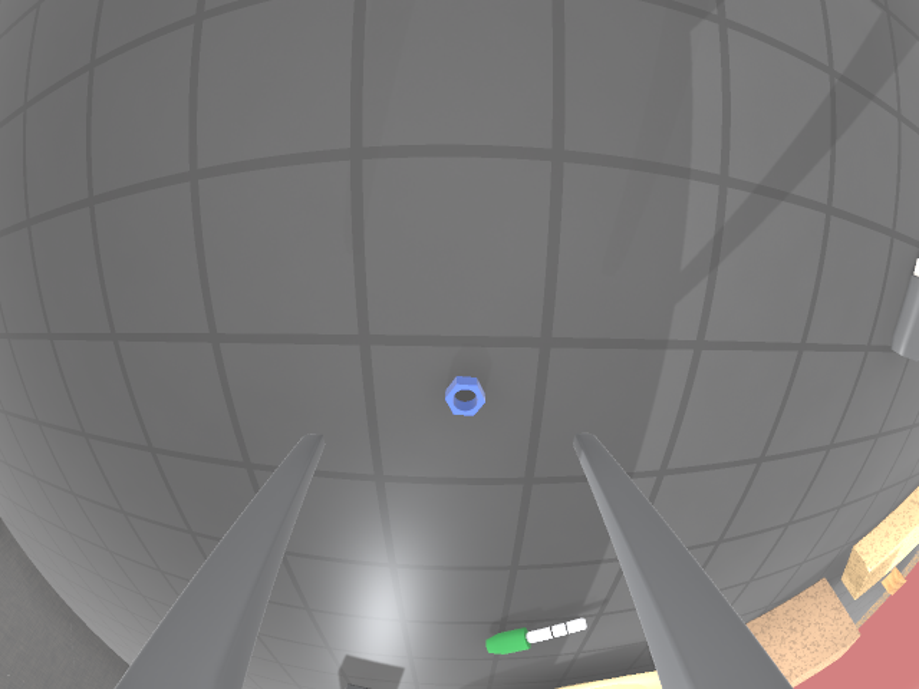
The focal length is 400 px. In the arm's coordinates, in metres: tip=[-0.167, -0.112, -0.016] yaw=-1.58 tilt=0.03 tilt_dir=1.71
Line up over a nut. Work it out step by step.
Nut: at (464, 405)
Spot straight below the gripper: (450, 407)
Offset right in the picture ≈ 0.004 m
Offset up in the picture ≈ -0.001 m
Picture right, in the arm's axes = (cos(yaw), sin(yaw)) = (cos(-1.58), sin(-1.58)) = (-0.009, -1.000)
Picture up, in the arm's axes = (-sin(yaw), cos(yaw)) = (1.000, -0.009)
Move = offset right × picture right + offset up × picture up = 0.004 × (-0.009, -1.000) + (-0.001) × (1.000, -0.009) = (-0.001, -0.004) m
Target = tip + move = (-0.167, -0.112) + (-0.001, -0.004) = (-0.168, -0.116) m
Distance to move = √((-0.001)² + (-0.004)²) = 0.004 m
Already lined up (within 0.02 m)? 0.004 < 0.02, so yes
